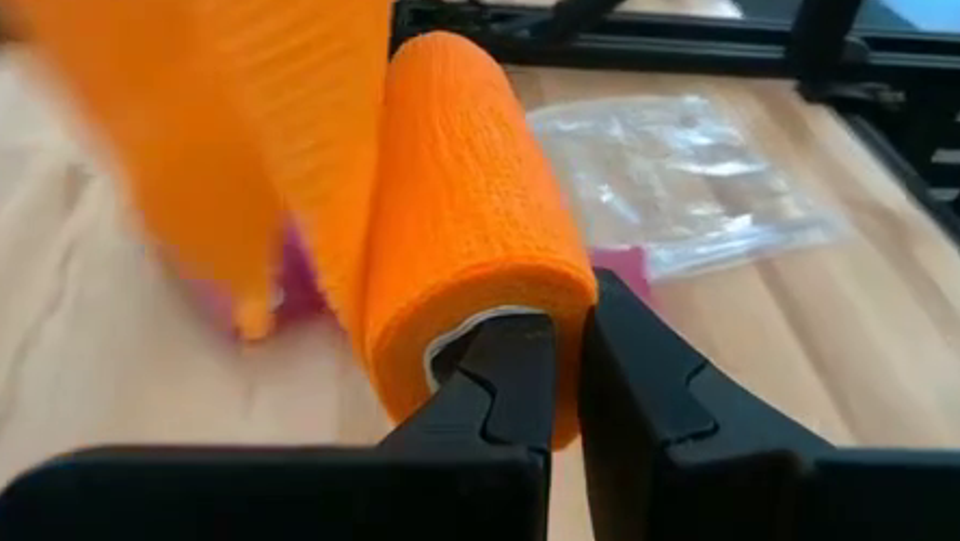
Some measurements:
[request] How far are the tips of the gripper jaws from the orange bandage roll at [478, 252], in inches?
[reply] 1 inch
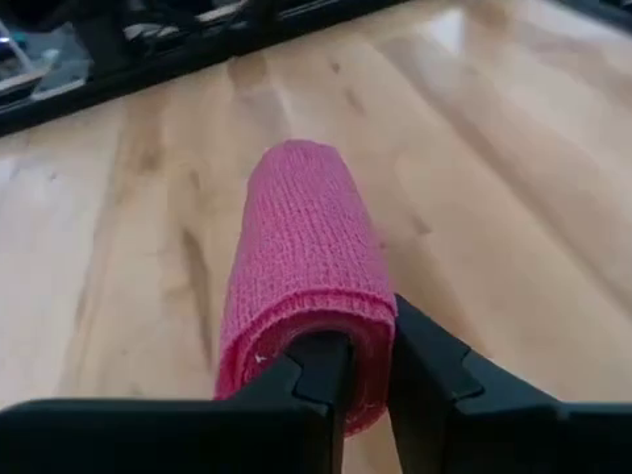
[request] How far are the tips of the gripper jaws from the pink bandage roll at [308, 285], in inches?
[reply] 1 inch
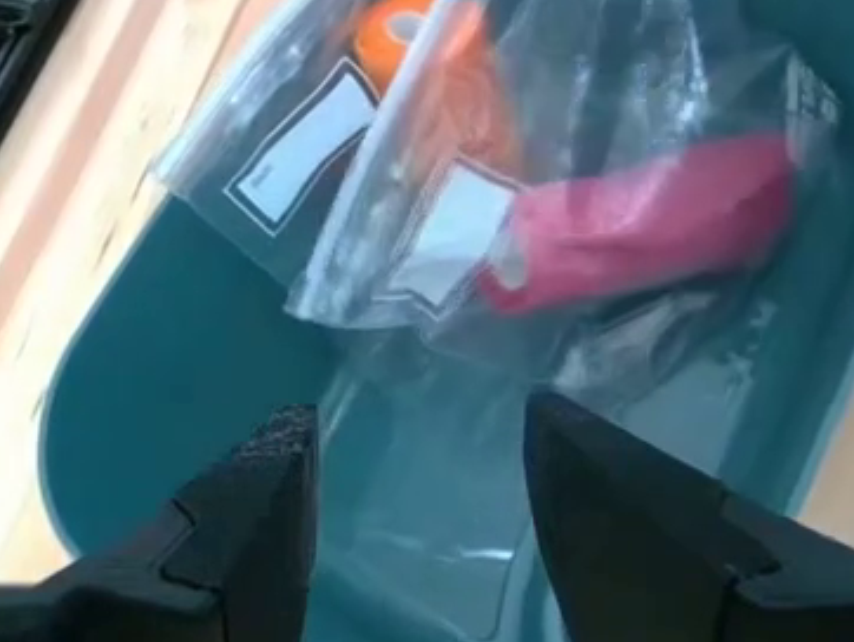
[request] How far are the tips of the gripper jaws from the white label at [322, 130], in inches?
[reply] 6 inches
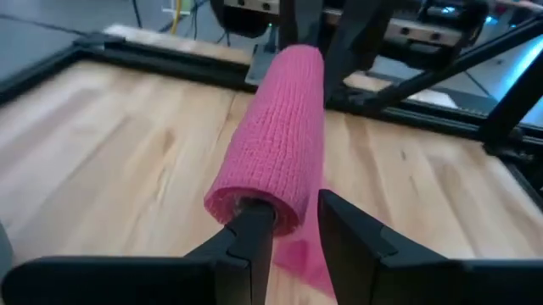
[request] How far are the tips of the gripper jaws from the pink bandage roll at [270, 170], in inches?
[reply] 1 inch
